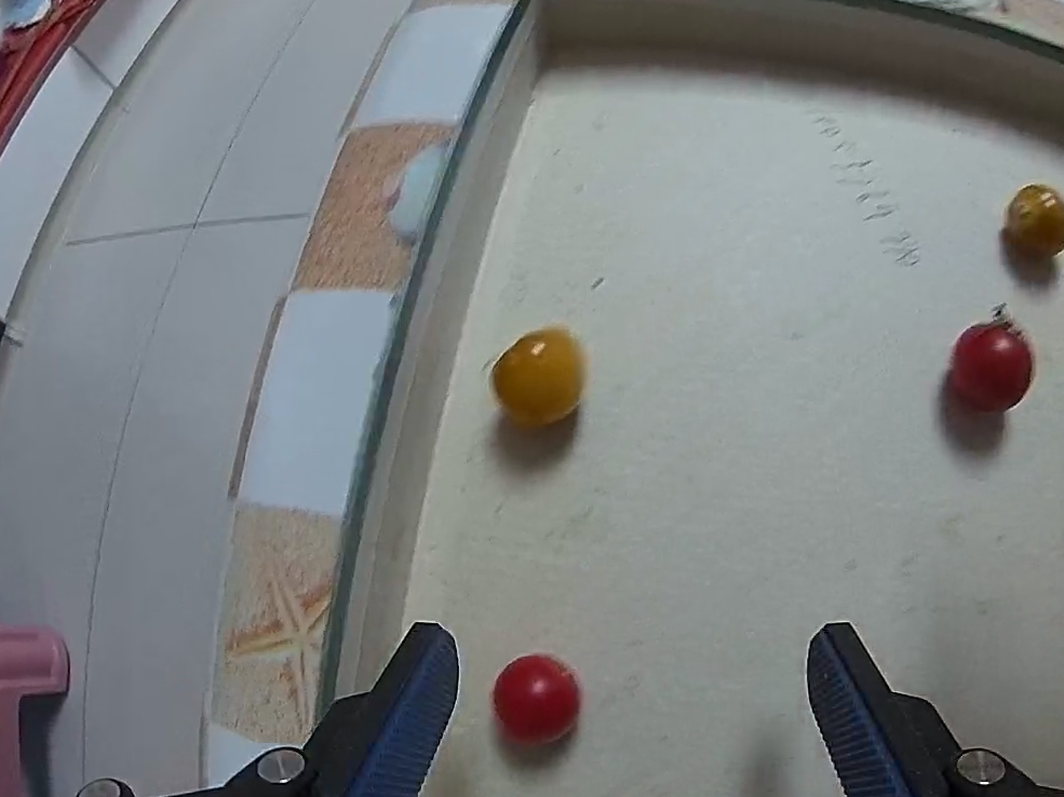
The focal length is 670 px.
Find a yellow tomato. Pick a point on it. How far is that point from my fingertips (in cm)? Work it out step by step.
Where the fingertips would meet: pixel (630, 634), depth ≈ 13.1 cm
Yellow tomato: pixel (538, 374), depth ≈ 14.9 cm
Ahead = object depth - fingertip depth = 14.9 - 13.1 = 1.8 cm
Right of the fingertips ≈ -2.1 cm
Down from the fingertips ≈ -5.4 cm
Distance = sqrt(ahead^2 + right^2 + down^2) = sqrt(1.8^2 + (-2.1)^2 + (-5.4)^2) = 6.1 cm
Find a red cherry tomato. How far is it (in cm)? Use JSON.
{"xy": [532, 691], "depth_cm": 13.6}
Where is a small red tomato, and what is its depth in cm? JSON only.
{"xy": [994, 360], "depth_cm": 14.4}
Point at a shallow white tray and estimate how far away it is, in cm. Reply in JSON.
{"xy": [748, 184], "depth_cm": 18.0}
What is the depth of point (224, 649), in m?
0.157
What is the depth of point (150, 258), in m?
0.887
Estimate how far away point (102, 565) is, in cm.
76.9
